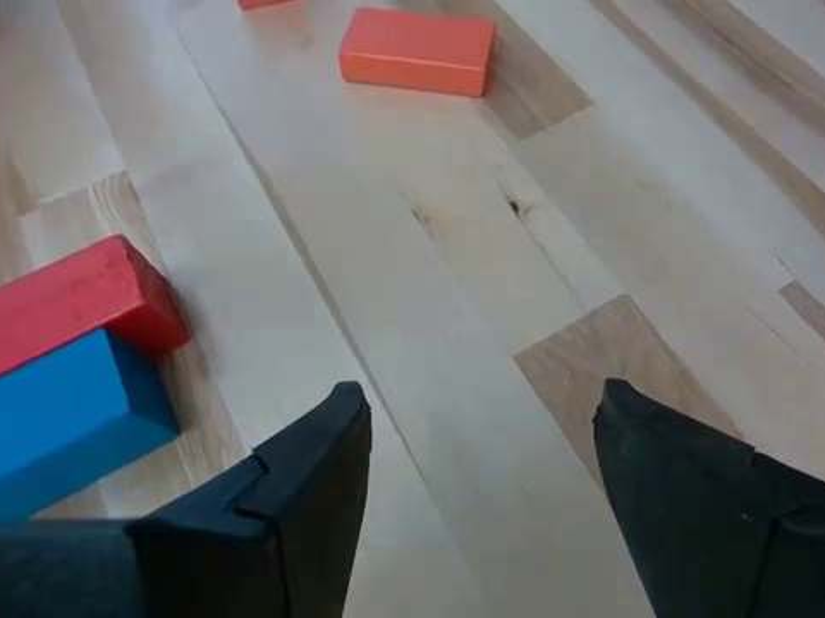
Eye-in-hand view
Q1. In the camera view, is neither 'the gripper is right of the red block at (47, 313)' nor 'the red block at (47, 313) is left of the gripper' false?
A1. Yes.

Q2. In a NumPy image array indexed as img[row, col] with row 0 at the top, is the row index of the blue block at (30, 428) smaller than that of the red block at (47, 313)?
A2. No.

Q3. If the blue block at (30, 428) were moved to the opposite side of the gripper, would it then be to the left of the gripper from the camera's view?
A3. No.

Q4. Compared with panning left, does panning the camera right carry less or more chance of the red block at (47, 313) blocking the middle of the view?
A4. Less.

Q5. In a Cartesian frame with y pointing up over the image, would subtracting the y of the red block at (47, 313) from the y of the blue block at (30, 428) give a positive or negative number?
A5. Negative.

